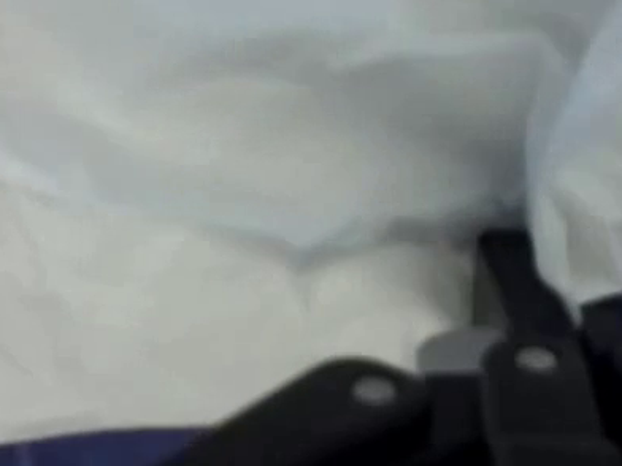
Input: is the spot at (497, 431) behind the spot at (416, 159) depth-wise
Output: No.
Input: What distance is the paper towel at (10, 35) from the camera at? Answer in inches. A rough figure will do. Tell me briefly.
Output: Maybe 7 in.
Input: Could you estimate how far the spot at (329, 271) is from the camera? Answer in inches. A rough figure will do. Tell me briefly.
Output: Somewhere near 7 in.
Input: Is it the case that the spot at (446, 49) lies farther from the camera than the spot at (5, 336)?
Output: No.
